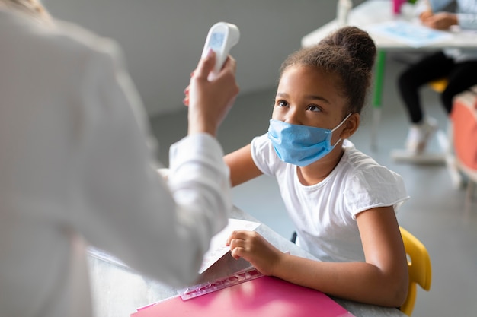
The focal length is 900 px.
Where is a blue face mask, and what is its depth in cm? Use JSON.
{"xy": [301, 141], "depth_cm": 159.9}
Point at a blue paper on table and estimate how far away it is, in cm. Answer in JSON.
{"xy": [410, 33], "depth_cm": 292.5}
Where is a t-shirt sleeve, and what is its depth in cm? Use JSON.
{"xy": [374, 189], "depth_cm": 152.6}
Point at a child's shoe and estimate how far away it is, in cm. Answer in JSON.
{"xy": [420, 135], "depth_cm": 315.0}
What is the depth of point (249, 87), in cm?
387.1
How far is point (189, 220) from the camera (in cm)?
108.2
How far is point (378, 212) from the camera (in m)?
1.496
